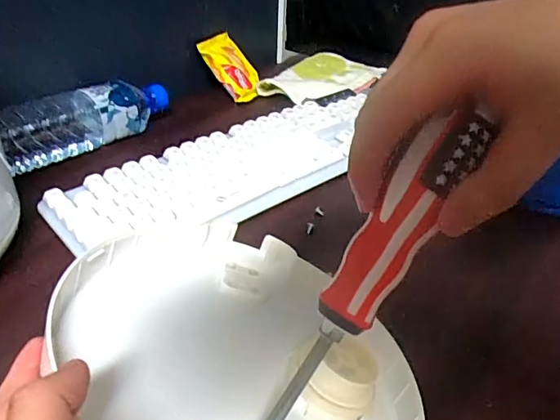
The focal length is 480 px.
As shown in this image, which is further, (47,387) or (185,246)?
(185,246)

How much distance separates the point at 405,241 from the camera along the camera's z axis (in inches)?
7.43

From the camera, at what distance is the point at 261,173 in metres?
0.47

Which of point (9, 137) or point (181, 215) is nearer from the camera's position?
point (181, 215)

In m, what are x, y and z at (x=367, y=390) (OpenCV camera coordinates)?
(0.048, 0.098, 0.261)

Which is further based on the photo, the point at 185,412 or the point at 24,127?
the point at 24,127

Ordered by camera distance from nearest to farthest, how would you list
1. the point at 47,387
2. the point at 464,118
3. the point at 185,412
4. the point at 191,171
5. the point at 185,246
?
1. the point at 47,387
2. the point at 464,118
3. the point at 185,412
4. the point at 185,246
5. the point at 191,171

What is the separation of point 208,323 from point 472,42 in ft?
0.70

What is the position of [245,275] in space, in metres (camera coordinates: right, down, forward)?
(-0.025, 0.048, 0.347)

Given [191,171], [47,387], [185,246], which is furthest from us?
[191,171]

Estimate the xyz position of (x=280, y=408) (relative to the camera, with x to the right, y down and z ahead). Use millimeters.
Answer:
(0, 83, 200)

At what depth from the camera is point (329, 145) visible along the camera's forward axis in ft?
1.75

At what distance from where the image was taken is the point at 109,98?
0.53m

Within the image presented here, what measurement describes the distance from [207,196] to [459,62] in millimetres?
296

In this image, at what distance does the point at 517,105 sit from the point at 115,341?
0.22 metres

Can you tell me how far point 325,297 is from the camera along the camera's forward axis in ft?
0.65

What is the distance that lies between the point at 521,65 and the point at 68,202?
0.37 metres

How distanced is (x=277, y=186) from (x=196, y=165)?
0.277 ft

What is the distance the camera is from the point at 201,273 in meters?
0.34

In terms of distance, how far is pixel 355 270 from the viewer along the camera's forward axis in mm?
195

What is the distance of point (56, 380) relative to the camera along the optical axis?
164 mm

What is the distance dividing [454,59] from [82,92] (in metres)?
0.46

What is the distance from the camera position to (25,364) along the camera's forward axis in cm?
22.1
